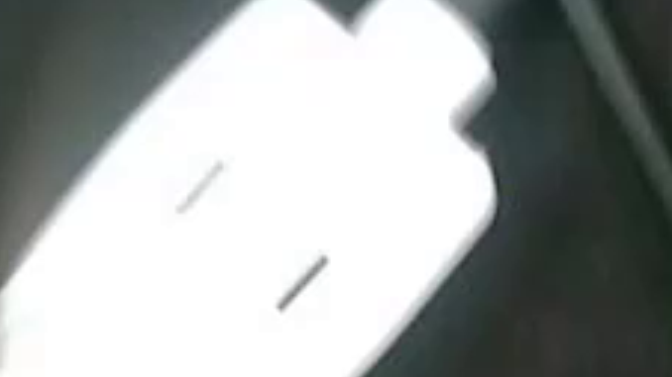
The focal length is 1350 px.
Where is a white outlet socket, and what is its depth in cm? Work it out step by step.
Location: (248, 277)
Edges: (105, 145), (361, 375)
Apparent span = √((361 - 105)² + (375 - 145)²) = 344 px
Physical span ≈ 3.1 cm
Distance = focal length × physical span / apparent span = 1350 × 3.1 / 344 = 12.2 cm
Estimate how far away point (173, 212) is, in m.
0.119
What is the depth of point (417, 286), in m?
0.117
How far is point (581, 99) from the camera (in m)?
0.132
